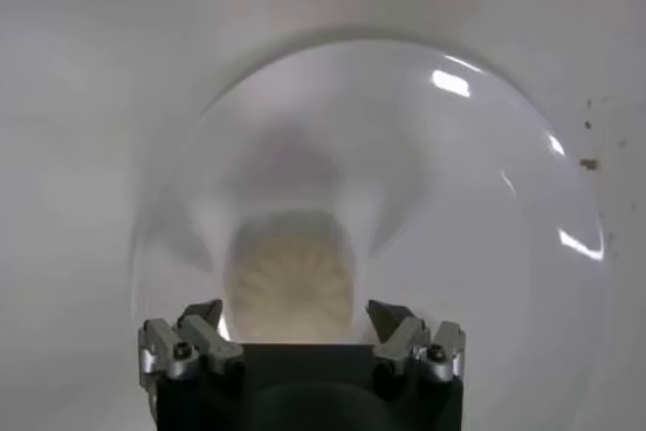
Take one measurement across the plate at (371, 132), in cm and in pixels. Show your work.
Real span ≈ 31.7 cm
Opposite edges: (186, 151), (607, 289)
Span in pixels = √((607 − 186)² + (289 − 151)²) = 443 px
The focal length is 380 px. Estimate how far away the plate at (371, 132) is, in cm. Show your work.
Distance = focal length × real span / span in pixels = 380 × 31.7 / 443 = 27.2 cm
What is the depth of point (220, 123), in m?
0.245
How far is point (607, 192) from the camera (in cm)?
28.3
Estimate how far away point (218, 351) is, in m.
0.144
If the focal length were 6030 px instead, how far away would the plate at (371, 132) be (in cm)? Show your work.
Distance = focal length × real span / span in pixels = 6030 × 31.7 / 443 = 431.5 cm
